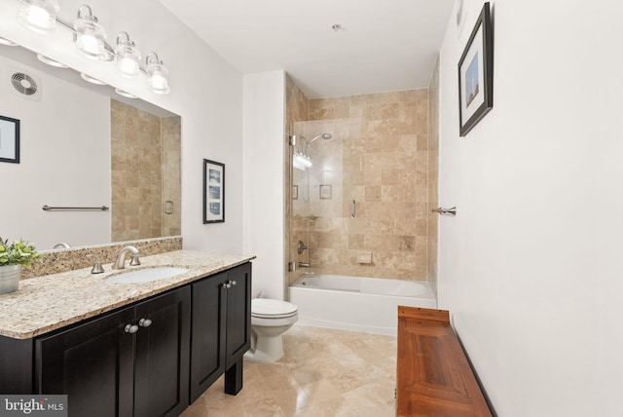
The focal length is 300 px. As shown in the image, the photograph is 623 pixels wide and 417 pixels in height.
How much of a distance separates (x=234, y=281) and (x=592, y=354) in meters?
1.65

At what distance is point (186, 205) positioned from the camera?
2322 mm

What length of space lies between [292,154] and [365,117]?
112cm

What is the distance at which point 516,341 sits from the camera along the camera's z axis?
87 cm

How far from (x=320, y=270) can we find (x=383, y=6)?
2.71 metres

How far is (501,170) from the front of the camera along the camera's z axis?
102 centimetres

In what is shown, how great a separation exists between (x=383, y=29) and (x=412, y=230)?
7.08 ft

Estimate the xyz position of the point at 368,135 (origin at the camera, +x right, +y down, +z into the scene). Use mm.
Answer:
(710, -905, 3684)

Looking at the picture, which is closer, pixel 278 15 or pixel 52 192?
pixel 52 192

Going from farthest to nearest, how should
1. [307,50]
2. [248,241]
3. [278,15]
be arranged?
[248,241] > [307,50] > [278,15]

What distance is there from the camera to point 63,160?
1504 millimetres

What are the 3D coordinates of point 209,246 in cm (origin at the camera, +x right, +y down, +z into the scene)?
(-89, 33, 259)

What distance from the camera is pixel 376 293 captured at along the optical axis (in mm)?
3264

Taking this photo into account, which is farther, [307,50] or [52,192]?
[307,50]

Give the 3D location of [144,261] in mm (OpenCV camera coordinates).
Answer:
(-1021, 324, 1806)

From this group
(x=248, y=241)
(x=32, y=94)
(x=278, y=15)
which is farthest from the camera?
(x=248, y=241)

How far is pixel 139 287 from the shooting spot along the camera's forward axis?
1255 millimetres

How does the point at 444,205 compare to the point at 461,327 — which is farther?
the point at 444,205

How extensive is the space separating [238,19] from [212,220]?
5.30ft

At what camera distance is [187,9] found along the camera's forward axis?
2113 mm

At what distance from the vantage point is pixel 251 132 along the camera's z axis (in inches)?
124

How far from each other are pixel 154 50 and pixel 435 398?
254 centimetres

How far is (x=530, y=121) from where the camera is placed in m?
0.80
